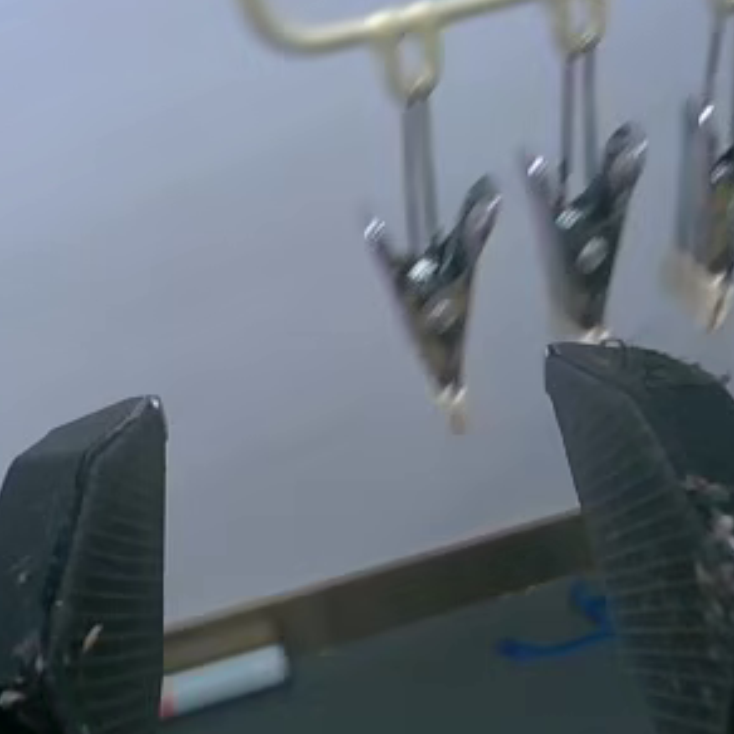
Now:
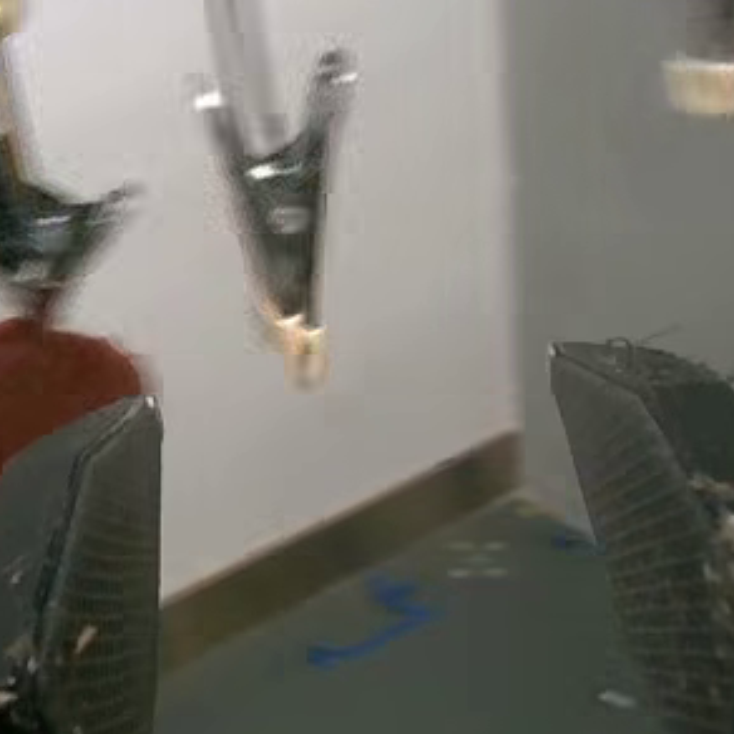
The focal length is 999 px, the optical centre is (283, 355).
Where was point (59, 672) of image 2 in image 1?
on the gripper
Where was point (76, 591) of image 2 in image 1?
on the gripper
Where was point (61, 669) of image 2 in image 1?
on the gripper
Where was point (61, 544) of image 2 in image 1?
on the gripper
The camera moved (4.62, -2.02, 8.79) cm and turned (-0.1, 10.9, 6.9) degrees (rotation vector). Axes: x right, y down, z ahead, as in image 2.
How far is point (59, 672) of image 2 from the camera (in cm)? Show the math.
Same point in image 1: it moves with the camera, so can't triangulate
Depth by eye: about 6.7 cm
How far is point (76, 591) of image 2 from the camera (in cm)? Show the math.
Same point in image 1: it moves with the camera, so can't triangulate
Depth by eye: about 7.2 cm
